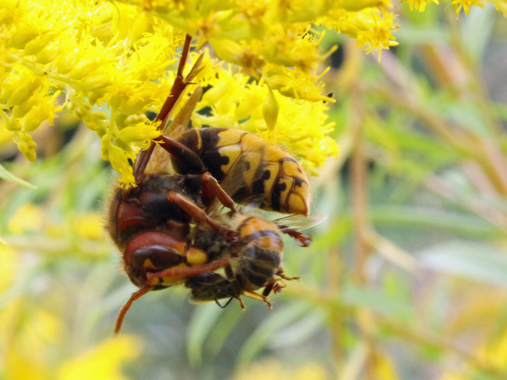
(1) The length of the wasp located at (166, 210) is what? Roughly is fine. Tell me briefly.
Solution: Around 4 cm long.
